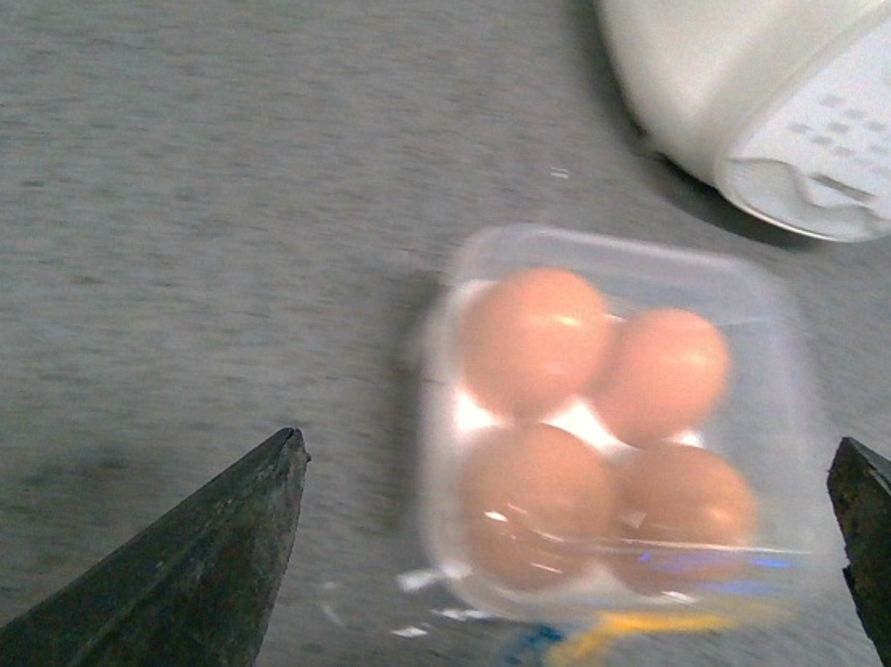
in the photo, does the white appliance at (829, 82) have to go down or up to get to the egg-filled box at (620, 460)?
Down
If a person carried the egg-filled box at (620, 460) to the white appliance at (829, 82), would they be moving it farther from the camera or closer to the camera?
Farther
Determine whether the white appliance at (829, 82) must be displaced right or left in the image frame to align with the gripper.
Left
